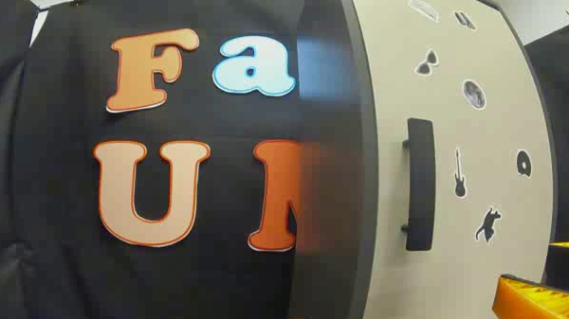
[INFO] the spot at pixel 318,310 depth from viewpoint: 42.0 cm
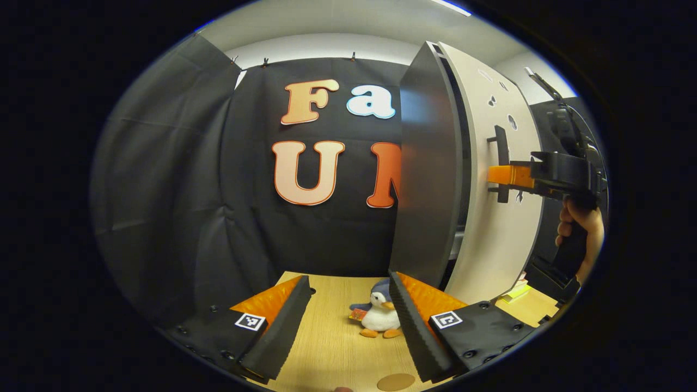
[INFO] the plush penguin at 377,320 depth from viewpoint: 35.9 cm
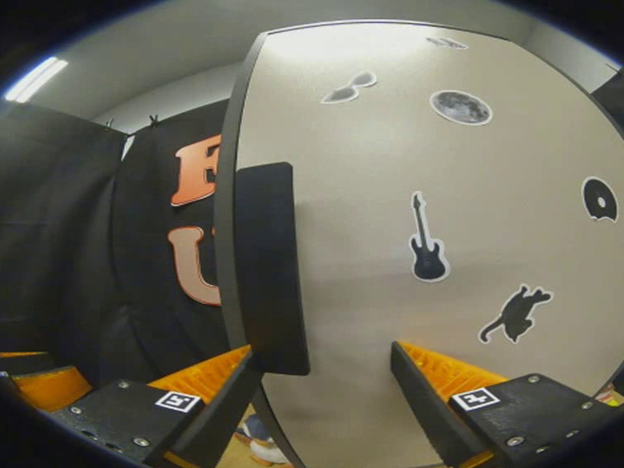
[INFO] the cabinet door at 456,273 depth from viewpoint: 13.6 cm
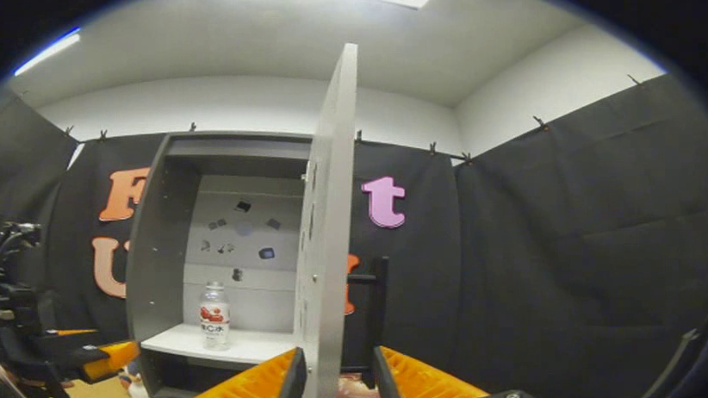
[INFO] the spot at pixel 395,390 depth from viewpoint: 8.3 cm
